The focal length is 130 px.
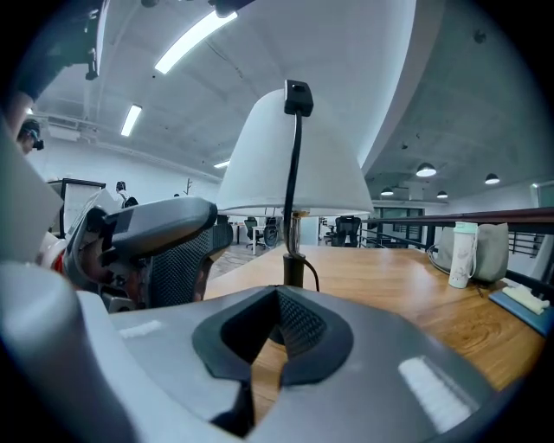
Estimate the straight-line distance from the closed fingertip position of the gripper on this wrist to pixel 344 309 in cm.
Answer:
6.3

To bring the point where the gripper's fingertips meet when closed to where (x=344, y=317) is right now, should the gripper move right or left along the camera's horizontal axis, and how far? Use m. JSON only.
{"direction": "right", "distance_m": 0.043}

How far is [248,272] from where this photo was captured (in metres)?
0.442

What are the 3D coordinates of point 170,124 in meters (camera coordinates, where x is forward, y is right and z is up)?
(2.464, -2.918, 2.606)

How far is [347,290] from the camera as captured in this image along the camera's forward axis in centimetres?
30.0

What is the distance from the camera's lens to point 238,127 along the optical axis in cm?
310.0

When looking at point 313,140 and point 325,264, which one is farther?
point 325,264

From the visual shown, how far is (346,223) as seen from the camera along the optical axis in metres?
2.760

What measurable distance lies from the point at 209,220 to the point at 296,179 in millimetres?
77

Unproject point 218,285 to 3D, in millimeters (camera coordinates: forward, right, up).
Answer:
(332, -168, -188)

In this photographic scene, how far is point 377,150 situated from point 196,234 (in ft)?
8.930

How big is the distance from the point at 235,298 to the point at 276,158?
4.70 inches

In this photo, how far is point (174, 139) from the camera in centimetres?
314.2

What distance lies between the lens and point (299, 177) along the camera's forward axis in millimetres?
110

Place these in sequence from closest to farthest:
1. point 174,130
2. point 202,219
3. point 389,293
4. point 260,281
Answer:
point 202,219, point 389,293, point 260,281, point 174,130

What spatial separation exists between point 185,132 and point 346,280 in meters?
4.788

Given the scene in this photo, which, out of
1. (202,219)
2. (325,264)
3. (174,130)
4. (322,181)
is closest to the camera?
(202,219)

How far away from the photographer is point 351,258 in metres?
0.579

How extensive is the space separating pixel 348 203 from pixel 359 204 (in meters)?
0.015

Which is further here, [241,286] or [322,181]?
[241,286]

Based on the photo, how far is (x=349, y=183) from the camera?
115 millimetres

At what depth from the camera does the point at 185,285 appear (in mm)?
86

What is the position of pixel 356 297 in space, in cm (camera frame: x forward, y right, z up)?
(26.2, 19.0, -18.7)

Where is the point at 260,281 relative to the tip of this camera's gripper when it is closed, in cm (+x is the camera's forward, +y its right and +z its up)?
(26.7, -4.6, -13.4)

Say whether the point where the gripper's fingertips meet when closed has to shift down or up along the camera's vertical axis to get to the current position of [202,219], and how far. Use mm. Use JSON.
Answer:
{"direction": "up", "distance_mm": 53}

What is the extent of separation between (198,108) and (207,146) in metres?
1.708

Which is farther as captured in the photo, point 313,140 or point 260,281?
point 260,281
